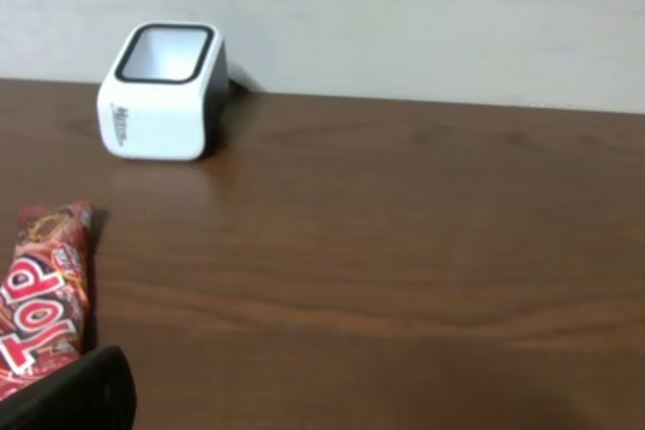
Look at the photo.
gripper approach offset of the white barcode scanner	38 centimetres
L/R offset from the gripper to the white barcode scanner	left 20 centimetres
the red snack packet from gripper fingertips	29 centimetres
